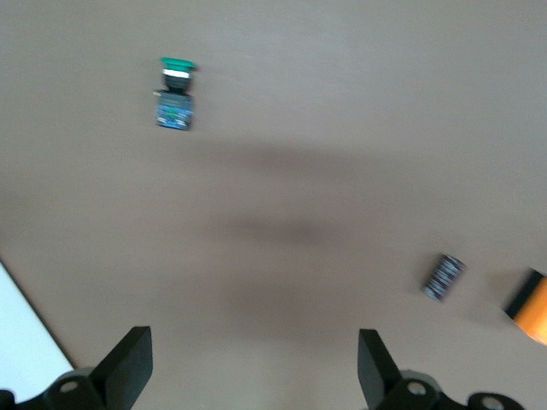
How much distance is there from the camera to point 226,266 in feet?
1.645

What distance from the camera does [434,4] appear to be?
1.295 ft

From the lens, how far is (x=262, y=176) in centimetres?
46.1

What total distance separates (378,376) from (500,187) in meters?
0.437

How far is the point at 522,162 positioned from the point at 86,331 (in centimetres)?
66.8

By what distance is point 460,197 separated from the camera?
0.460 meters

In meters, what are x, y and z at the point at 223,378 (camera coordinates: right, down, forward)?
(-0.080, 0.280, 0.562)

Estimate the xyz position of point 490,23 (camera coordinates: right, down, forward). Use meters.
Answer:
(0.249, -0.210, 0.398)

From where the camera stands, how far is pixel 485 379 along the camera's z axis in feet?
1.795

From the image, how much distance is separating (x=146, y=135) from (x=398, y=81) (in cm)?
31.9

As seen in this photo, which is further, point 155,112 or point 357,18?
point 155,112

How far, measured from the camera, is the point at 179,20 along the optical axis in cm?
41.1

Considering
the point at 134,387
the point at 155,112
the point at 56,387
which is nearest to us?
the point at 56,387

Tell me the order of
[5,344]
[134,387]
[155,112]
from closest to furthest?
[134,387] → [155,112] → [5,344]

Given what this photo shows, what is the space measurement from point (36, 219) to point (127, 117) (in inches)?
7.85

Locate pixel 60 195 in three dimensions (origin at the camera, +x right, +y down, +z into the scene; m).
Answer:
(-0.287, -0.012, 0.479)

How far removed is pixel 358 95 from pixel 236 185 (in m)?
0.190

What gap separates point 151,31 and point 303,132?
214mm

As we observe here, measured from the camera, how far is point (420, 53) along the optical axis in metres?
0.410

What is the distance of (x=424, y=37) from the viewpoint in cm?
40.5

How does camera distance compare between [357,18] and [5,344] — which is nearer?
[357,18]

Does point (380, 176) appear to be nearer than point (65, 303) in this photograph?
Yes

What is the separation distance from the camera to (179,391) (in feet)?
1.877
